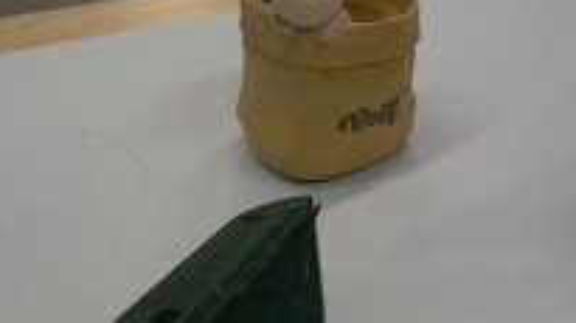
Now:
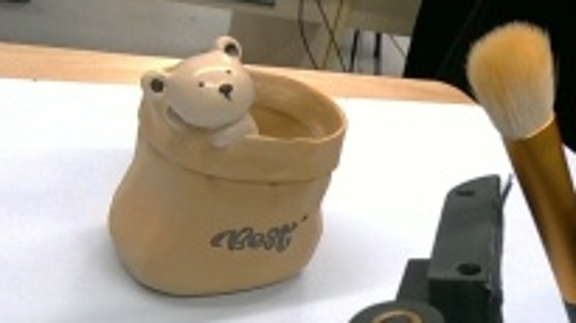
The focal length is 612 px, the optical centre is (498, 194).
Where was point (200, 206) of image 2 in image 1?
[323, 97]
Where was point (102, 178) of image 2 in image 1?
[212, 103]
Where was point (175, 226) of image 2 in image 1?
[306, 120]
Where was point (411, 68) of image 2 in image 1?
out of view
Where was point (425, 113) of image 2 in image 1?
out of view
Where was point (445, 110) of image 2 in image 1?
out of view
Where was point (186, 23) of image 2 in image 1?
out of view
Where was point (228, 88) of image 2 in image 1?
out of view
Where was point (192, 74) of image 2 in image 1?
out of view
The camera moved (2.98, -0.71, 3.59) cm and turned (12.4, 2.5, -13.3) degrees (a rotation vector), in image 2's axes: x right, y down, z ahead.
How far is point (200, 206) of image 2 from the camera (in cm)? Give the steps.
Same point in image 1: (323, 97)
Lens distortion: small
Corrected for the turn = (323, 97) rotated by (-12.4, -2.5, 13.3) degrees = (309, 188)
Disparity in x = 309 − 200 = 109 px
Pixels from centre = 309 − 498 = -189 px
Depth = (focal length × move right − pixels from centre × move ahead) ÷ disparity = (612 × 2.98 − (-189) × 3.59) ÷ 109 = (1823.76 − (-678.51)) ÷ 109 = 2502.27 ÷ 109 = 23.0 cm
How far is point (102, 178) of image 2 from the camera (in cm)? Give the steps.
Same point in image 1: (212, 103)
Lens distortion: small
Corrected for the turn = (212, 103) rotated by (-12.4, -2.5, 13.3) degrees = (199, 168)
Disparity in x = 199 − 102 = 97 px
Pixels from centre = 199 − 498 = -299 px
Depth = (focal length × move right − pixels from centre × move ahead) ÷ disparity = (612 × 2.98 − (-299) × 3.59) ÷ 97 = (1823.76 − (-1073.41)) ÷ 97 = 2897.17 ÷ 97 = 29.9 cm
